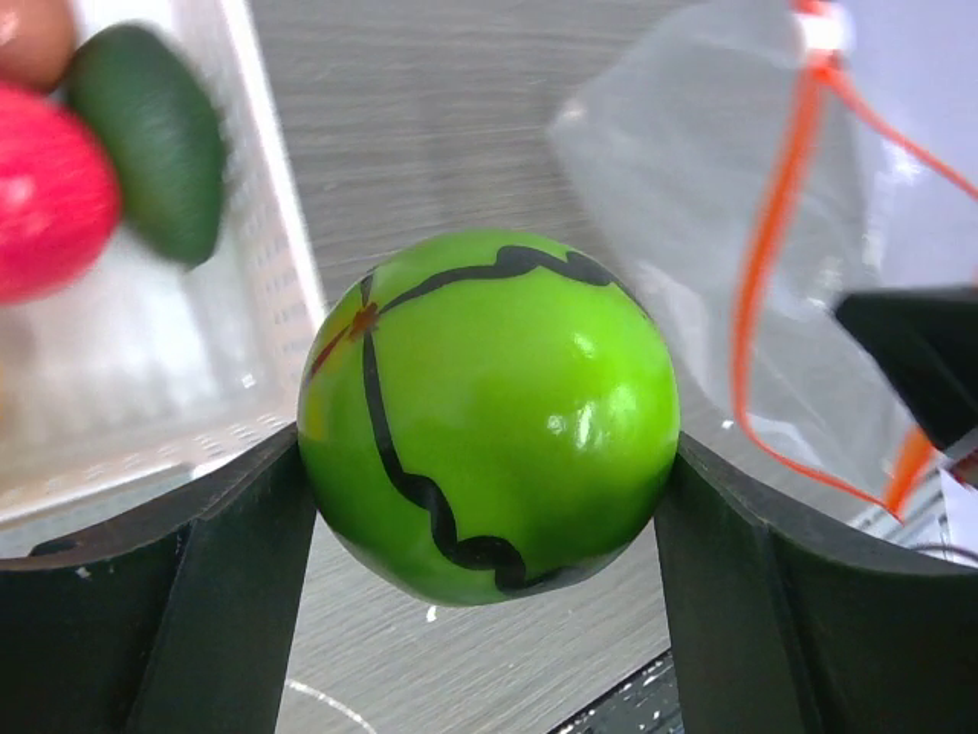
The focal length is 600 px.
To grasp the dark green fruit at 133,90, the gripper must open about 4.7 cm.
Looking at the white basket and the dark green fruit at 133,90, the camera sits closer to the dark green fruit.
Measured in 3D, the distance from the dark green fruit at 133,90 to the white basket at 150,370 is 12.4 cm.
